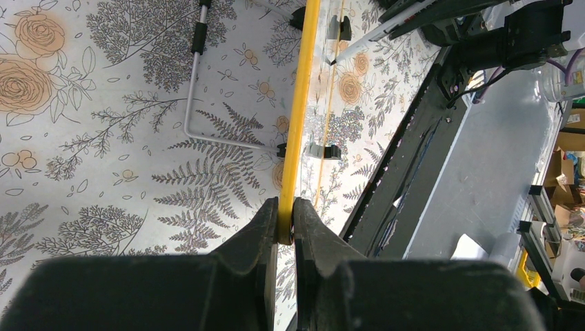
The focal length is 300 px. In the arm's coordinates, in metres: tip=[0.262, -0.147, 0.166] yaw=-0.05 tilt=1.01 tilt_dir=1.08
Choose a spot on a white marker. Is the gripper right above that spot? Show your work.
White marker: pixel (386, 27)
Where the gripper would land: (198, 188)
Gap right in the image ≈ 0.113 m
Gap up in the image ≈ 0.133 m
Image right, in the arm's axes = (cos(yaw), sin(yaw)) = (cos(-0.05), sin(-0.05)) = (0.999, -0.050)
Image up, in the arm's axes = (-sin(yaw), cos(yaw)) = (0.050, 0.999)
Move = gap right × image right + gap up × image up = 0.113 × (0.999, -0.050) + 0.133 × (0.050, 0.999) = (0.120, 0.127) m
New position = tip + move = (0.262, -0.147) + (0.120, 0.127) = (0.382, -0.020) m
Distance to move = √(0.120² + 0.127²) = 0.175 m
Lined up (within 0.02 m)? 0.175 ≥ 0.02, so no
